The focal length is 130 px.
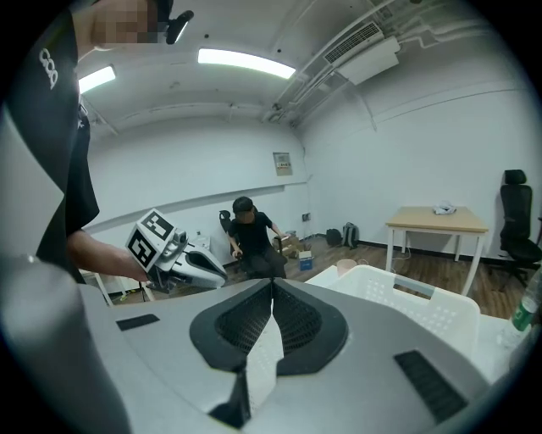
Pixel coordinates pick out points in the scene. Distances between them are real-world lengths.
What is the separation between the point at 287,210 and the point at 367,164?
1859 mm

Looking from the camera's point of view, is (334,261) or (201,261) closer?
(201,261)

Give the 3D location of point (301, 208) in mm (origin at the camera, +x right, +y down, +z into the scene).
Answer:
(738, -208, 3101)

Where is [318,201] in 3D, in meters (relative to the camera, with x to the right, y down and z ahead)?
(1.140, -0.370, 2.995)

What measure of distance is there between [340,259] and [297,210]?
1.495 metres

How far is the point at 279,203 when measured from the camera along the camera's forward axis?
2.853 m

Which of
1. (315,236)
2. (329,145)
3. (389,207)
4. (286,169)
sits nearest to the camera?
(389,207)

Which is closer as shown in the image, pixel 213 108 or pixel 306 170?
pixel 213 108

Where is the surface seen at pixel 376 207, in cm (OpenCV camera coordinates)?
(182.1, -16.2, 187.0)

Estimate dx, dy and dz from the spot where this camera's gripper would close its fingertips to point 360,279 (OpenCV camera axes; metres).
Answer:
(0.209, 0.090, 0.135)

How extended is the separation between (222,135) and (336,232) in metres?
3.089

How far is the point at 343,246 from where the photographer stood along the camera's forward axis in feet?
7.871

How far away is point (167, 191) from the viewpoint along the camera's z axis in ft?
6.117

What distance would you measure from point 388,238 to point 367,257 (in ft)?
2.972

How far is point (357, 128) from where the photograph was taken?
5.755 ft

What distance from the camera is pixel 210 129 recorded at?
210.8cm

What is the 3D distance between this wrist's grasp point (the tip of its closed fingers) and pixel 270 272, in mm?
1330

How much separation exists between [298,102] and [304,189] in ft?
6.476

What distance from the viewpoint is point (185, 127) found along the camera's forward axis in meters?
1.895

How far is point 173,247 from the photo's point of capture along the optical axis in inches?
7.56

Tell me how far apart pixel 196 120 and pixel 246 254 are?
267.8 centimetres

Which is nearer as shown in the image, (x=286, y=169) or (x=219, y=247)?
(x=219, y=247)

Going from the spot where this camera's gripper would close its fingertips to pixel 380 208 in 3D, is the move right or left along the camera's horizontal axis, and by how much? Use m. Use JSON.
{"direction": "right", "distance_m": 1.863}

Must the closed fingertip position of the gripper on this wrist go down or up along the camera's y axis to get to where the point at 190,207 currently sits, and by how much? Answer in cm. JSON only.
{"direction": "up", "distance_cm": 22.3}

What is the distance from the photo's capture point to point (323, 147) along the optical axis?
8.176 feet

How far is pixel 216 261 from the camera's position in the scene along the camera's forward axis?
250mm

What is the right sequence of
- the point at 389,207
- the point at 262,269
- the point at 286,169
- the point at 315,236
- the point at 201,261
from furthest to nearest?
the point at 315,236 → the point at 286,169 → the point at 389,207 → the point at 262,269 → the point at 201,261
